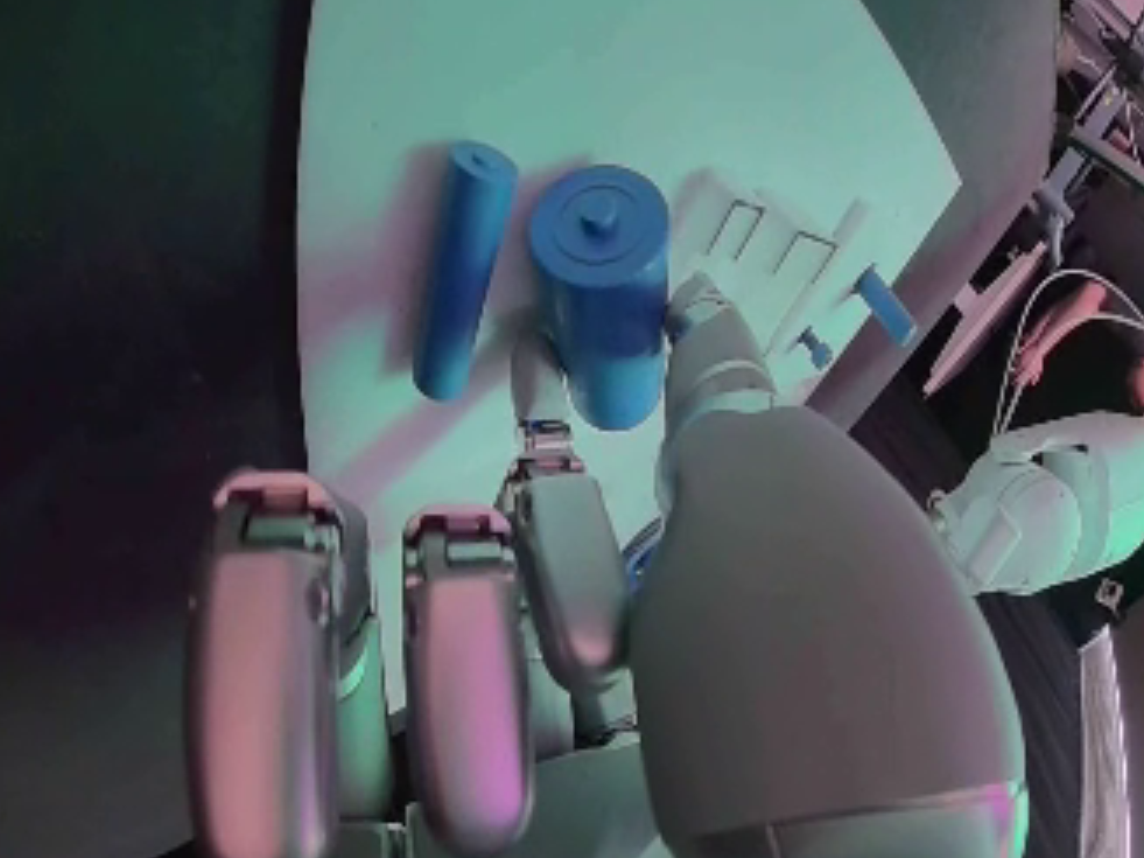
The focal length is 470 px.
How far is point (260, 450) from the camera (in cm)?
10.2
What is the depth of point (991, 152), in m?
0.30
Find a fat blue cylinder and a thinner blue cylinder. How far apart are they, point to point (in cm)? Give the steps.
Fat blue cylinder: at (606, 285), depth ≈ 10.2 cm
Thinner blue cylinder: at (460, 264), depth ≈ 9.1 cm
Difference in the image plane ≈ 3.0 cm
Depth difference = 10.2 - 9.1 = 1.1 cm
Straight-line distance = √(difference in the image plane² + depth difference²) = √(3.0² + 1.1²) = 3.2 cm
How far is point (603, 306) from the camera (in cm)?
10.7
